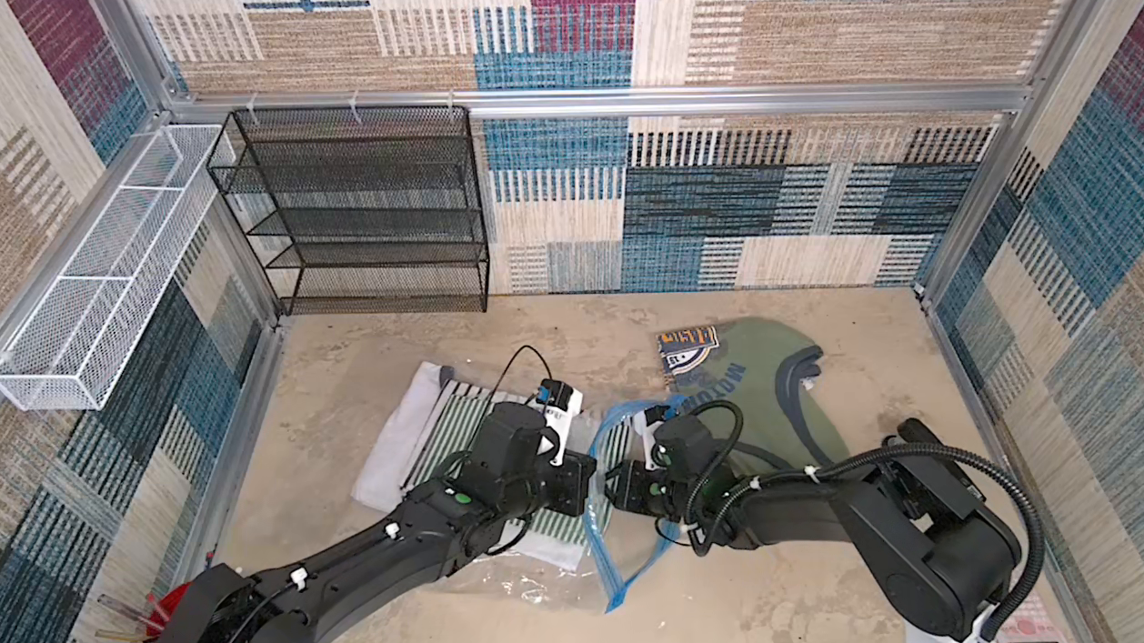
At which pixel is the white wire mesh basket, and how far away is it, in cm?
(78, 338), 72.5 cm
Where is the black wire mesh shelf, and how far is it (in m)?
(336, 204), 1.116 m
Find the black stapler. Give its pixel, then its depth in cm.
(911, 435), 98.4 cm
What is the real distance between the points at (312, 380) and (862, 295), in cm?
97.1
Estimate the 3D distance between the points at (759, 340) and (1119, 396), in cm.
46.4
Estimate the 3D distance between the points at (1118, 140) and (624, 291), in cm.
72.1
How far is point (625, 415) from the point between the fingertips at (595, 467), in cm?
8.0
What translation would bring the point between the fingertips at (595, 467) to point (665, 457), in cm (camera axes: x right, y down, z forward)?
8.0, -2.1, -6.2
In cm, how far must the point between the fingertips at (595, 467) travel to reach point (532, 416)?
19.2
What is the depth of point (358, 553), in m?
0.538
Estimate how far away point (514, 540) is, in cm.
77.8
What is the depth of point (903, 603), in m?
0.537
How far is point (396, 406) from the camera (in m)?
1.071
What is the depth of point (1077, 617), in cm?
92.1
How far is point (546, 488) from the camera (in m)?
0.746
